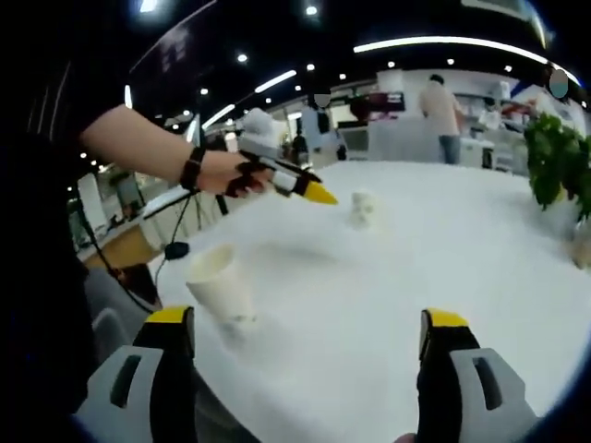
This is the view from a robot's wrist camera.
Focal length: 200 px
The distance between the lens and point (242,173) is 10.7 inches.
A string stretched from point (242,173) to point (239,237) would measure 10.7 inches.
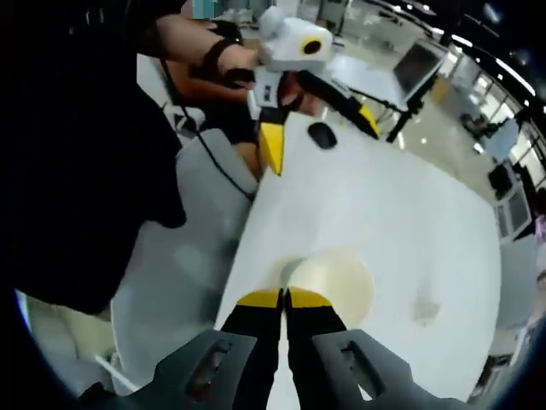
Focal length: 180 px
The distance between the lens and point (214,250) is 12.3 inches.
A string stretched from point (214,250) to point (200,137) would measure 7.8 inches.
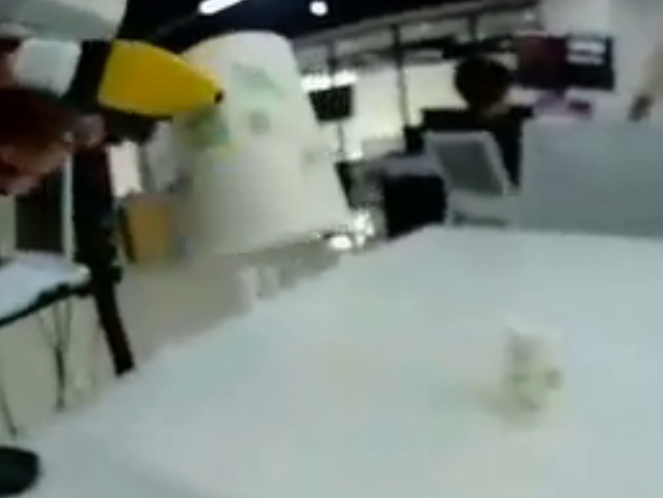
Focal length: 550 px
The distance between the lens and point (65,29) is 9.8 inches.
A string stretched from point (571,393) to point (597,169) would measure 32.7 inches.
